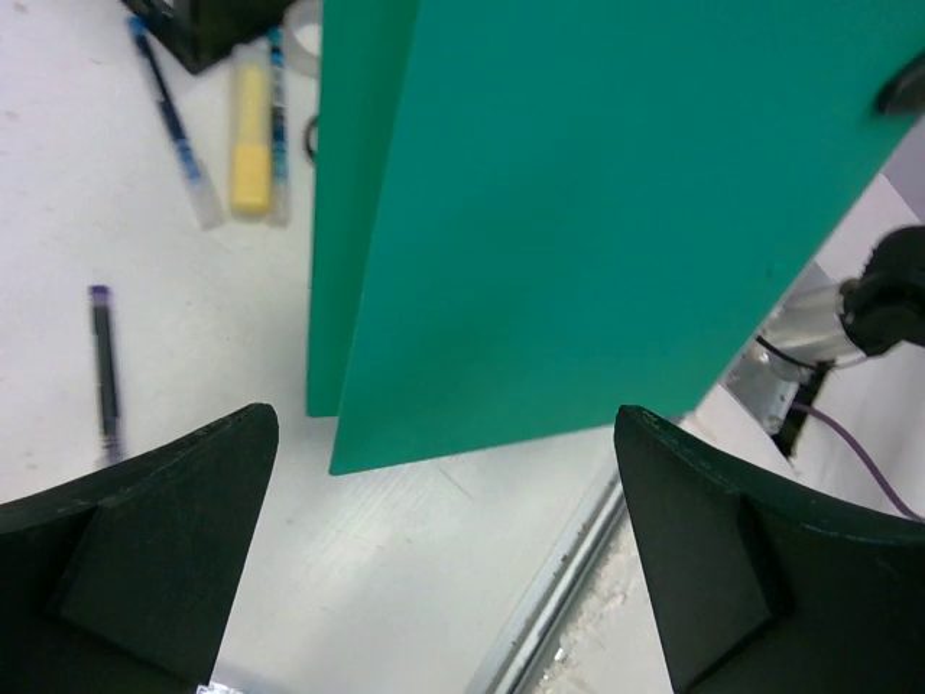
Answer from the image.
The green folder located at (573, 198), as compared with the yellow highlighter located at (252, 155), is found further to the right in the image.
In terms of distance from the viewer, the green folder located at (573, 198) is, compared with the yellow highlighter located at (252, 155), closer.
